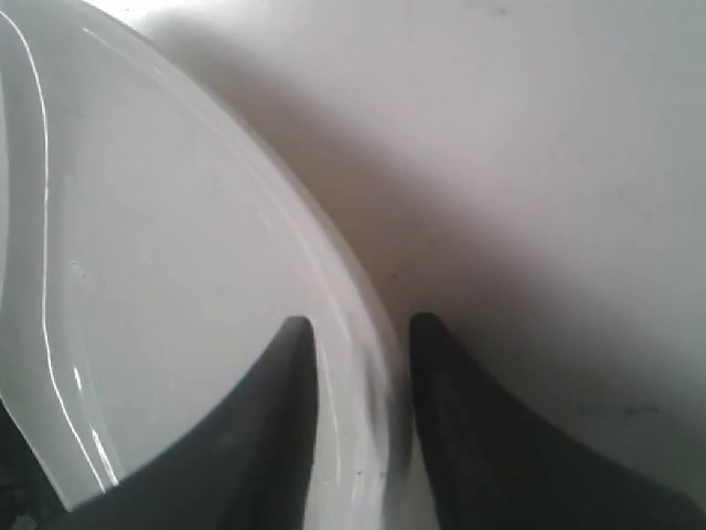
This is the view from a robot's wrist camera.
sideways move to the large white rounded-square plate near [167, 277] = left 66 mm
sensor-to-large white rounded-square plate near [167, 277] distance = 194 mm
